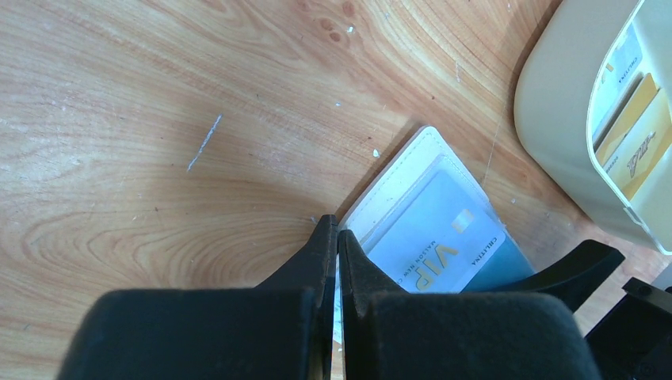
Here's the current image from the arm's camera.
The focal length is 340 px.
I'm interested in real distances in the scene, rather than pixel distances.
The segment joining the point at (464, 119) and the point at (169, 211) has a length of 13.8 centimeters.
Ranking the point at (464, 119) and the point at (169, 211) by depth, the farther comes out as the point at (464, 119).
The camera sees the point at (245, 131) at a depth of 12.5 centimeters.
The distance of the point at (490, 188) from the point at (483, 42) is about 7.7 centimeters.
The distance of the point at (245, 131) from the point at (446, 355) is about 11.0 centimeters.
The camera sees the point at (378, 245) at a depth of 15.9 centimeters.
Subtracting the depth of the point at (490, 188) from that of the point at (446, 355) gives -15.9 centimeters.
